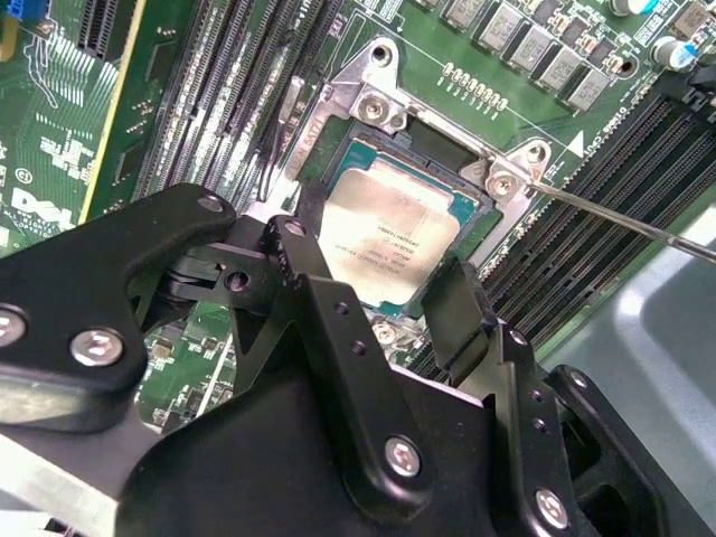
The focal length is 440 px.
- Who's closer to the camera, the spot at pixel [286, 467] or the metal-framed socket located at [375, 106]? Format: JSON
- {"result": "spot at pixel [286, 467]"}
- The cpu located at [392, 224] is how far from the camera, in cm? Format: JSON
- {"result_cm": 14}
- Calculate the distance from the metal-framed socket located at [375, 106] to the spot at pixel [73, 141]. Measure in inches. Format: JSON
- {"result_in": 4}
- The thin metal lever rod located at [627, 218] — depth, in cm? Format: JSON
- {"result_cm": 10}
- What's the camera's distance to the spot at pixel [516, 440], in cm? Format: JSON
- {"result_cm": 8}
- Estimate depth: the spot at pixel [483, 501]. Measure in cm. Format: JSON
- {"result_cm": 7}
